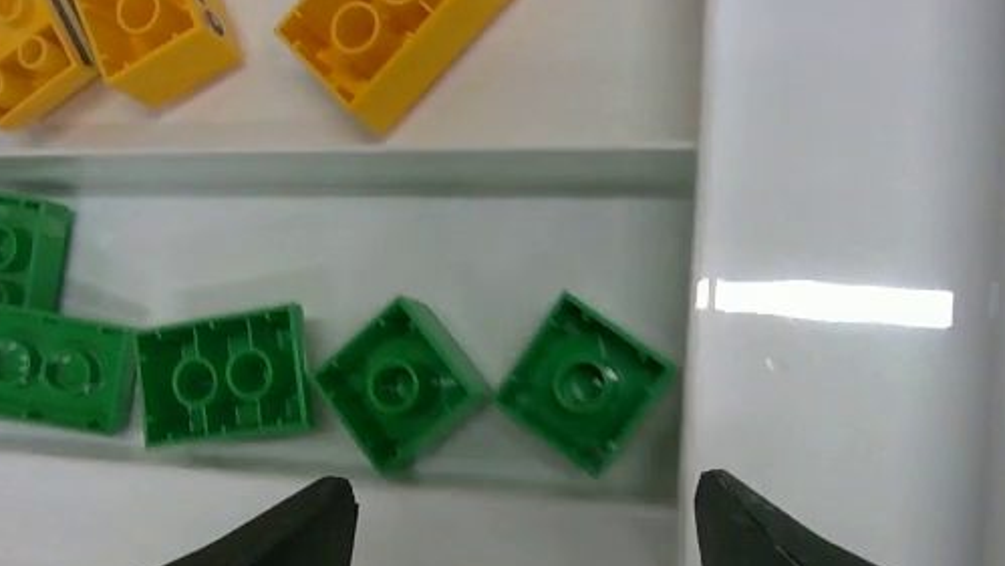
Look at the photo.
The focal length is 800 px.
Tell me the distance from the viewpoint to the dark green brick at (222,377). Measure in metres.
Answer:
Its depth is about 0.205 metres.
Between the green lego at (401,383) and the dark green brick at (222,377), how far is it, in metres?
Answer:
Close to 0.048 metres.
From this photo, how wide is the dark green brick at (222,377), in metres?
Answer:
About 0.031 metres.
Depth of the green lego at (401,383) from the viewer, in metres?
Answer:
Looks like 0.199 metres.
